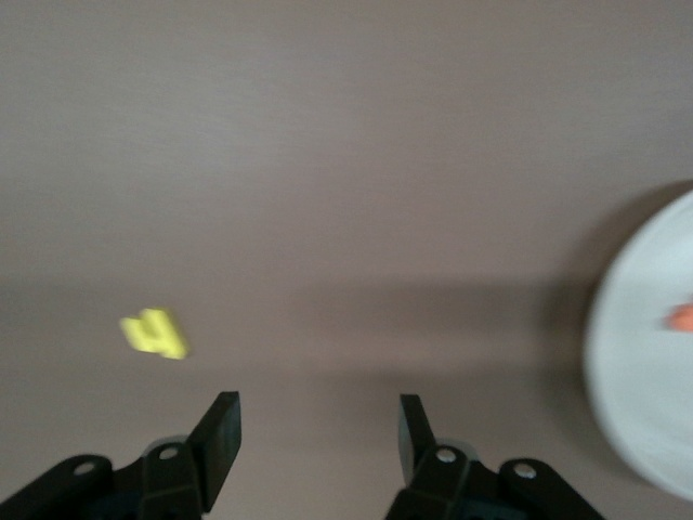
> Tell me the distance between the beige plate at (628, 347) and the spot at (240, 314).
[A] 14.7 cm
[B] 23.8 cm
[B]
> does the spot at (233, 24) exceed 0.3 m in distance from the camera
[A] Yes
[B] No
[B]
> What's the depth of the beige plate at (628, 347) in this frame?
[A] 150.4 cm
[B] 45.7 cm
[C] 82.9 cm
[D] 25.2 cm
[D]
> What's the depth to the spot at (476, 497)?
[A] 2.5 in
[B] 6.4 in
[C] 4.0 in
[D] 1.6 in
[C]
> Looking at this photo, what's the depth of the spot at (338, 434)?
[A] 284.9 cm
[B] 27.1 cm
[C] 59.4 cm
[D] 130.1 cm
[B]
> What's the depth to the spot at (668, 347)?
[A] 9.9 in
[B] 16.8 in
[A]
